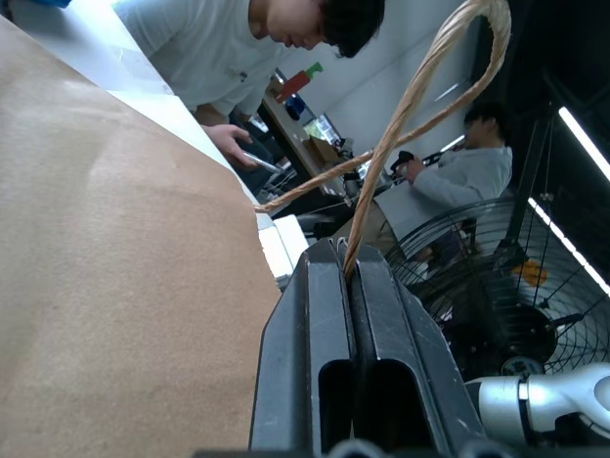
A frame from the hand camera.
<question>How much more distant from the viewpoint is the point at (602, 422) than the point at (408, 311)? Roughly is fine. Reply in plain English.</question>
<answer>25 cm farther.</answer>
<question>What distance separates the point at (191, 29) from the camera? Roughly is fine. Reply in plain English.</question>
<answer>Approximately 82 cm.</answer>
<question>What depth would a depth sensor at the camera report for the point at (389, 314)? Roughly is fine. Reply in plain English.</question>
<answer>Its depth is about 7 cm.</answer>
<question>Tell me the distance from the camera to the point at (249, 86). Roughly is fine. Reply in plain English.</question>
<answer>Maybe 105 cm.</answer>
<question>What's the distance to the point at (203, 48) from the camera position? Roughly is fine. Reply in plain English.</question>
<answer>Close to 86 cm.</answer>
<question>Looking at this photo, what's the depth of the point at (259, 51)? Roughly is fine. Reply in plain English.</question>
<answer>That's 94 cm.</answer>
